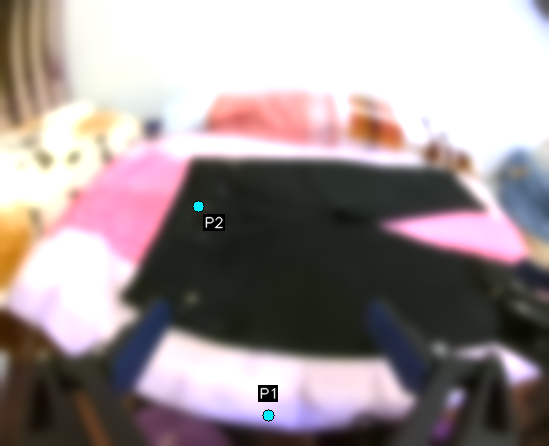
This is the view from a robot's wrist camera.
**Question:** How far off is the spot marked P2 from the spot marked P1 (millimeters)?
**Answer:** Somewhere around 318 mm.

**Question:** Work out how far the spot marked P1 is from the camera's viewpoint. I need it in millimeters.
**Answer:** The depth is 160 mm.

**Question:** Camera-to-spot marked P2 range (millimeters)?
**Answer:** 369 mm, roughly.

